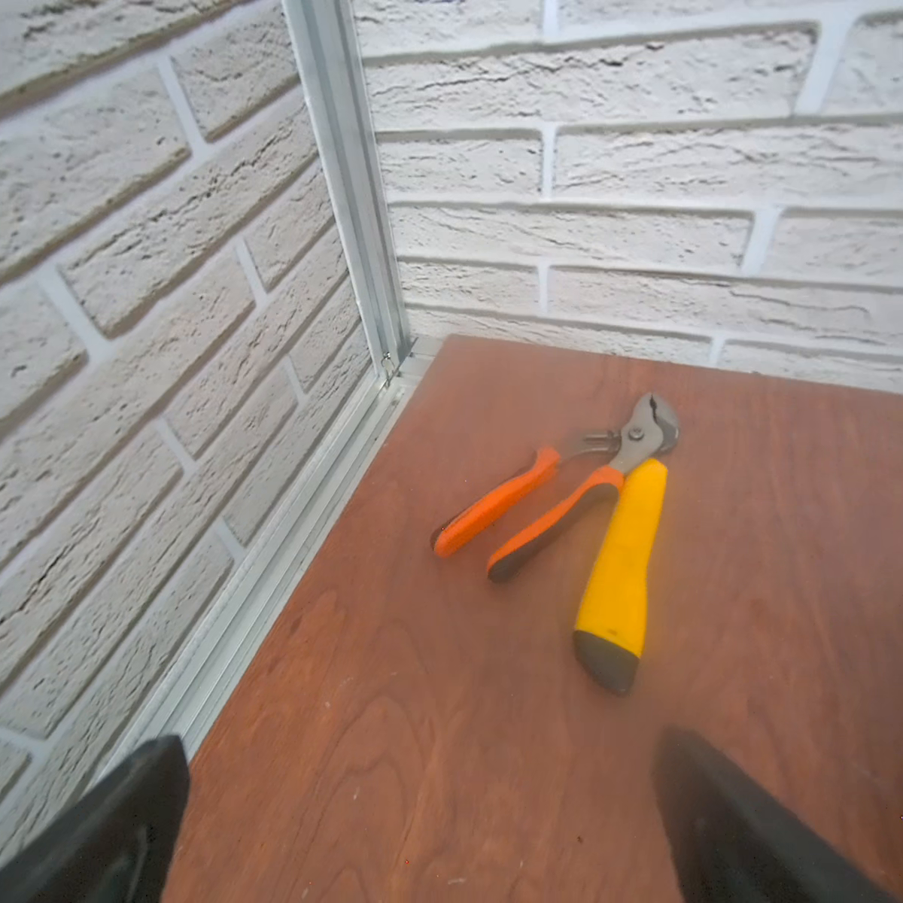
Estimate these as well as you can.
In the left-right direction, the yellow handle seen at (623, 563) is displaced from the claw by 0.115 m to the right.
By my estimate, the yellow handle seen at (623, 563) is 0.295 m from the camera.
